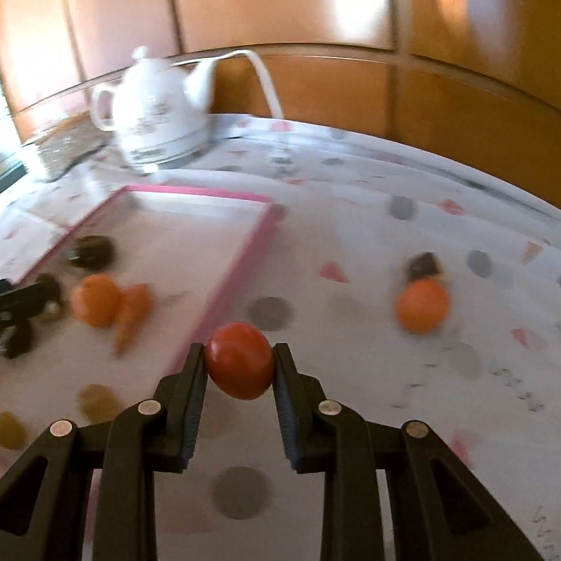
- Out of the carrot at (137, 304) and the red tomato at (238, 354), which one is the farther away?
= carrot
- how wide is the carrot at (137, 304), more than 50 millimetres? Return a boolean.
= false
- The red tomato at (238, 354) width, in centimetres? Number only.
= 2.9
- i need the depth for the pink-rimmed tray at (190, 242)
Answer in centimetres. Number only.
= 27.0
